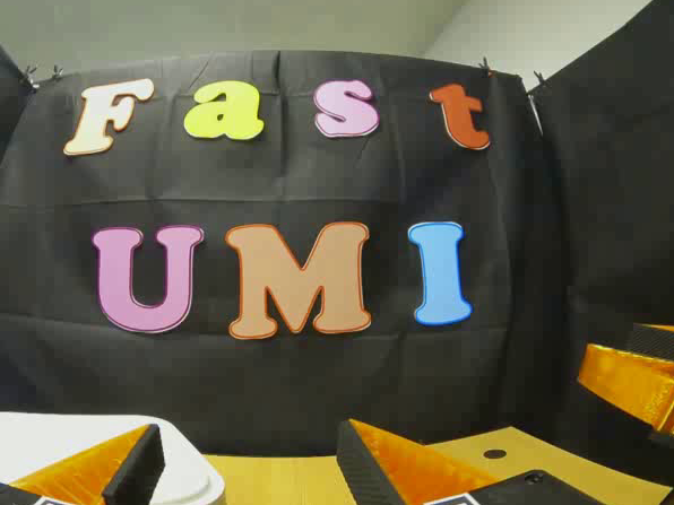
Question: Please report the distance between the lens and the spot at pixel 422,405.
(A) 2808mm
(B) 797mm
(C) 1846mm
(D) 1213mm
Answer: B

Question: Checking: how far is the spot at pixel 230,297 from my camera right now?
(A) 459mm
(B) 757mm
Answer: B

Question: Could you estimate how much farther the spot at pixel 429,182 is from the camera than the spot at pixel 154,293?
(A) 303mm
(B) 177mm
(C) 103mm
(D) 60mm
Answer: B

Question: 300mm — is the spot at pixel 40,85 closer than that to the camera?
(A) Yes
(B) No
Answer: B

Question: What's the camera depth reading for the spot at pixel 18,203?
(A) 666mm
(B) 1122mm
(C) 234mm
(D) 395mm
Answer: A

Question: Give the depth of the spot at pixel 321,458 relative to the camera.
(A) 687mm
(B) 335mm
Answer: A

